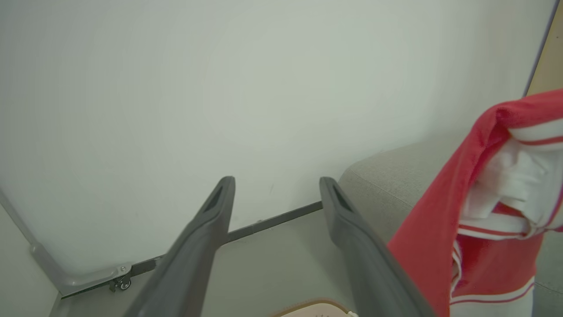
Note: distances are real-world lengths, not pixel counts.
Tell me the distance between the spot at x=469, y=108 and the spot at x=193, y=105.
approx 1.526 m

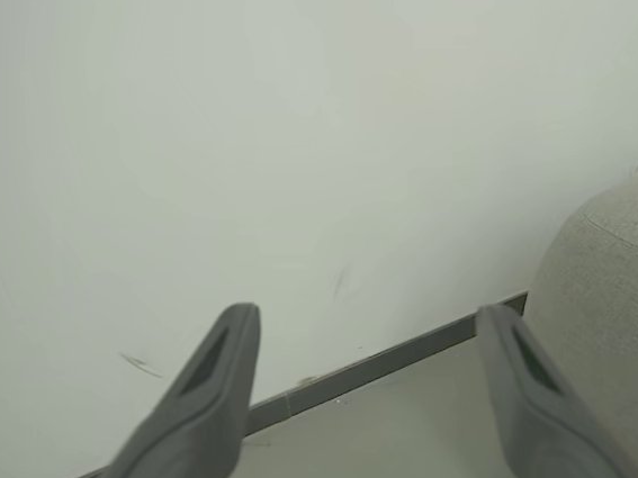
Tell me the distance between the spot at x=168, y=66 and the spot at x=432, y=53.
approx 0.306 m

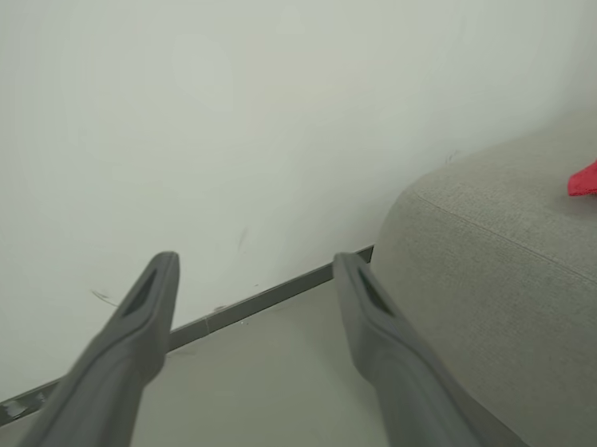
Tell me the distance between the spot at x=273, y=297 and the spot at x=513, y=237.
approx 0.526 m

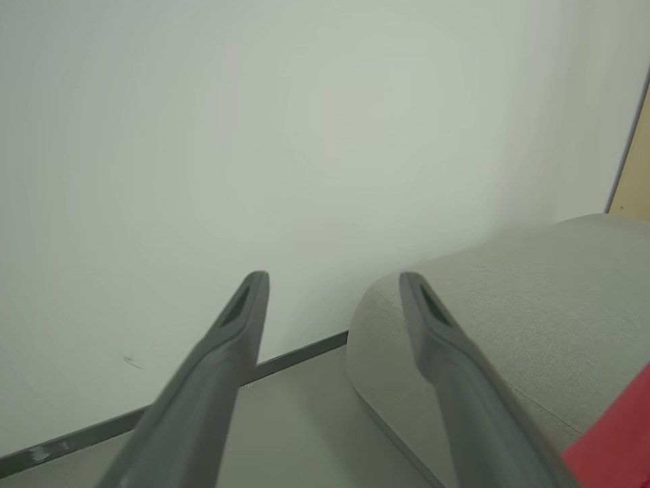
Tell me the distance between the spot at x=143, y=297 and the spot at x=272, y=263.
approx 0.277 m

